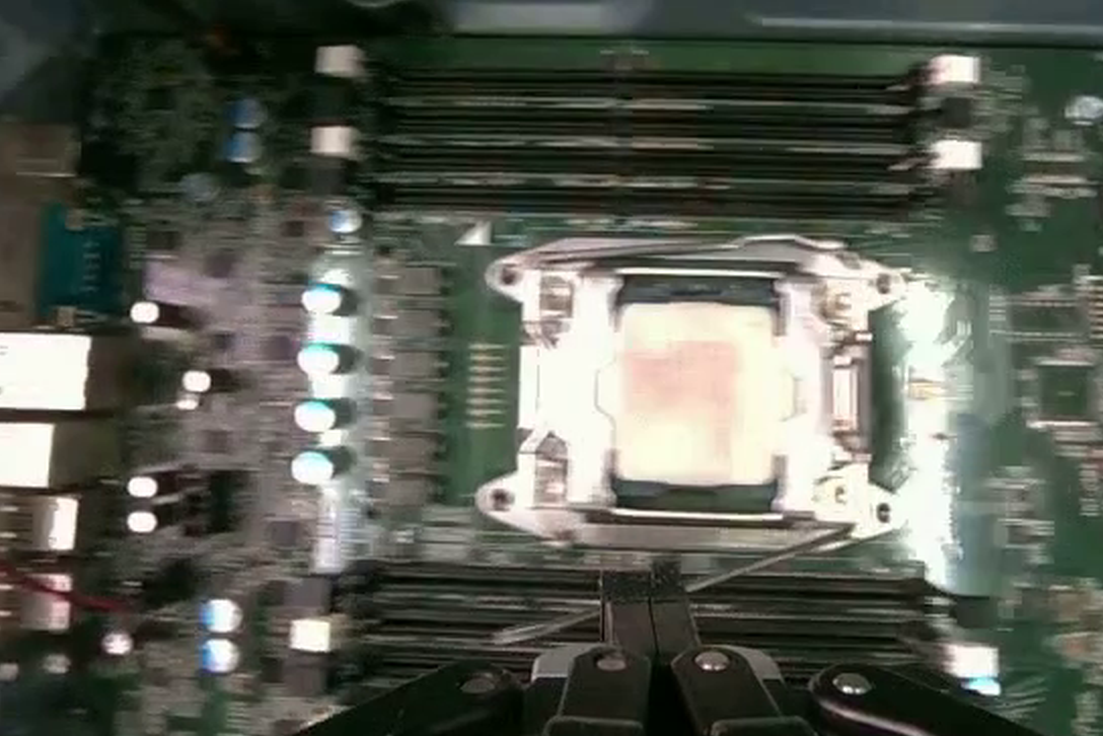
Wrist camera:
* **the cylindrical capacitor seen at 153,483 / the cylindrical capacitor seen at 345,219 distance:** 8 cm.
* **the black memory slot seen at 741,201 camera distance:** 20 cm.
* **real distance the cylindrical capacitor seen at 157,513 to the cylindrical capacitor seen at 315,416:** 4 cm.
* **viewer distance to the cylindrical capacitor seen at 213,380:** 20 cm.
